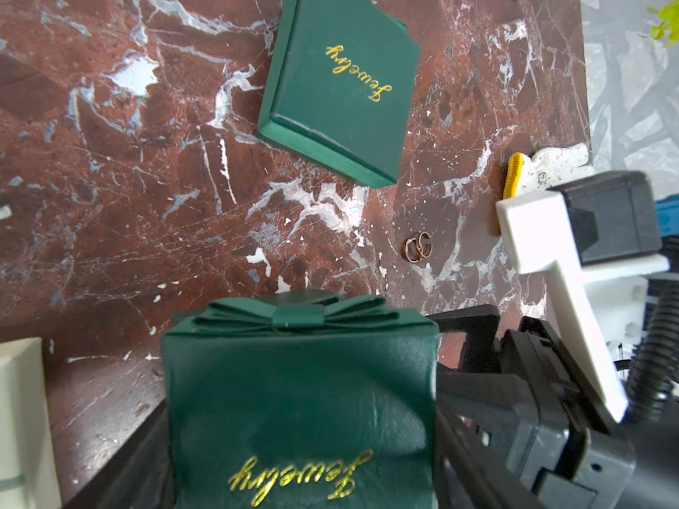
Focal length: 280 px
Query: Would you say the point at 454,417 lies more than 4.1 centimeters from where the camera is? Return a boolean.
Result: true
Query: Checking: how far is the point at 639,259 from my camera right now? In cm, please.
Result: 12.0 centimeters
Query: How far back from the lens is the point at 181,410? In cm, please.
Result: 7.9 centimeters
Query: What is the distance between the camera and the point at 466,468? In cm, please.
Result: 7.5 centimeters
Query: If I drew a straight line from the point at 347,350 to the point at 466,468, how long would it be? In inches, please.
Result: 1.5 inches
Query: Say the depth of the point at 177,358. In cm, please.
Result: 7.8 centimeters
